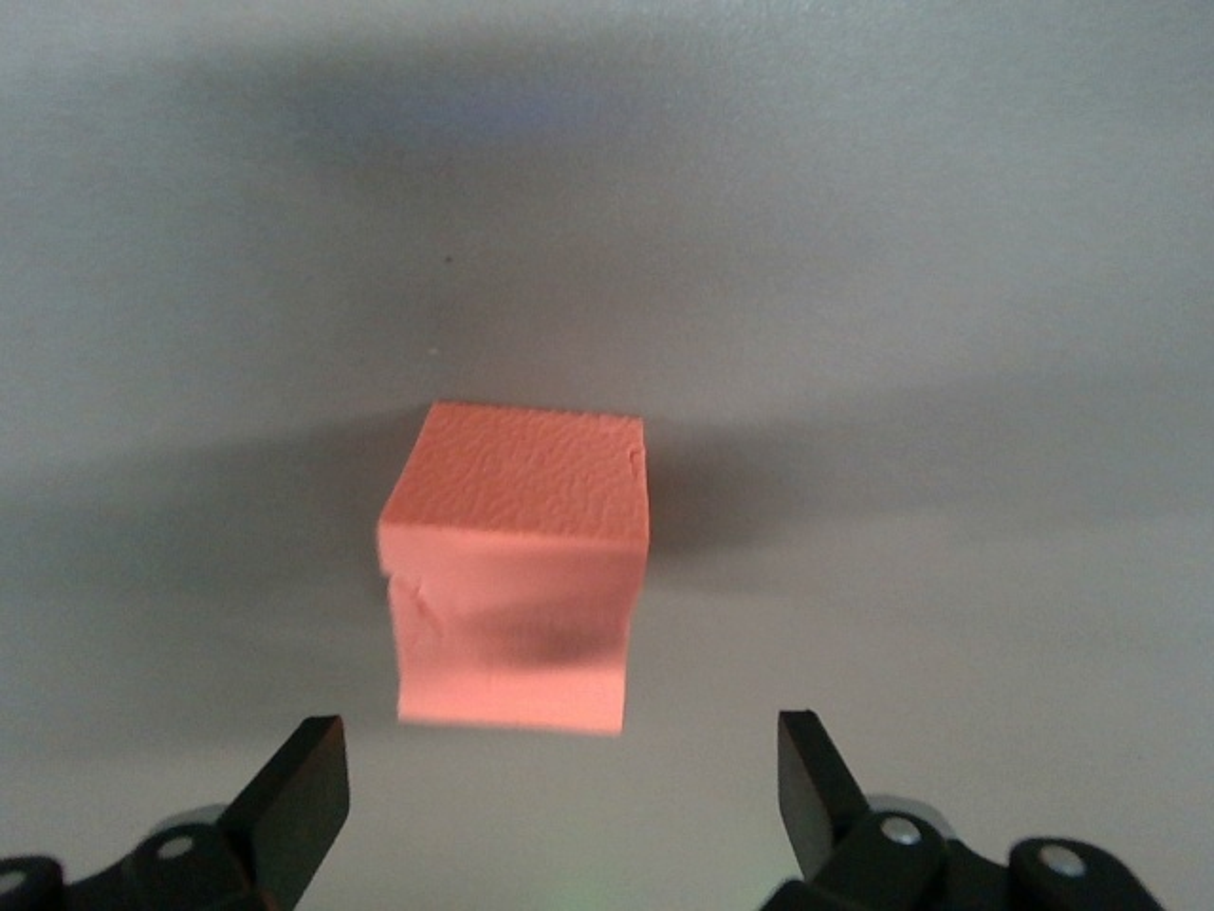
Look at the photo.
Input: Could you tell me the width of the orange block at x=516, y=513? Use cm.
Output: approximately 6.0 centimetres
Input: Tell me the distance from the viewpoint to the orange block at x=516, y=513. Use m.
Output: approximately 0.175 metres
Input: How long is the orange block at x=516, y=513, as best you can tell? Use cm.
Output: approximately 8.7 centimetres
